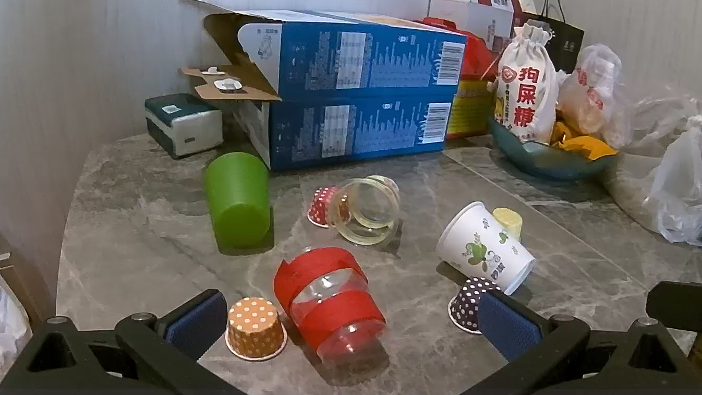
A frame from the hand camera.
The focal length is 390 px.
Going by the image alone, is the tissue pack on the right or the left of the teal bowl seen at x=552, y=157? left
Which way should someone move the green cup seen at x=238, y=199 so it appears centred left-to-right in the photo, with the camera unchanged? right
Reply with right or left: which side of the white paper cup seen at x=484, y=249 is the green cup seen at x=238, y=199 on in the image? left
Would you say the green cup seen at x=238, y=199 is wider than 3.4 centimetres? yes
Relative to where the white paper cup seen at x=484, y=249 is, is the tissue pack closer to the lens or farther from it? farther
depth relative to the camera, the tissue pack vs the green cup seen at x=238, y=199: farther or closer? farther
